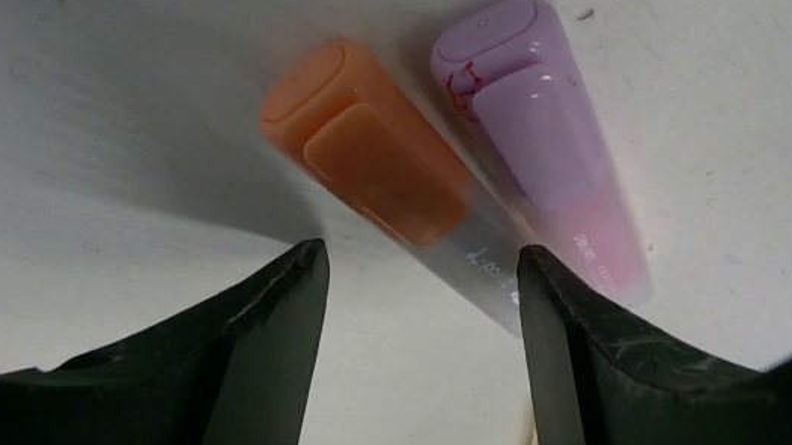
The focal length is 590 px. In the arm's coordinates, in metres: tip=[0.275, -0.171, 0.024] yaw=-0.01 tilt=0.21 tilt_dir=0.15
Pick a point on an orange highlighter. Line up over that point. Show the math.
Orange highlighter: at (366, 157)
Going straight down, the gripper lands at: (420, 253)
Error right in the image ≈ -0.010 m
Error up in the image ≈ 0.047 m
Image right, in the arm's axes = (cos(yaw), sin(yaw)) = (cos(-0.01), sin(-0.01)) = (1.000, -0.010)
Image up, in the arm's axes = (-sin(yaw), cos(yaw)) = (0.010, 1.000)
Move = error right × image right + error up × image up = -0.010 × (1.000, -0.010) + 0.047 × (0.010, 1.000) = (-0.010, 0.047) m
Goal = tip + move = (0.275, -0.171) + (-0.010, 0.047) = (0.265, -0.124) m
Length of the move = √((-0.010)² + 0.047²) = 0.048 m
Lined up before moving (within 0.02 m)? 0.048 ≥ 0.02, so no
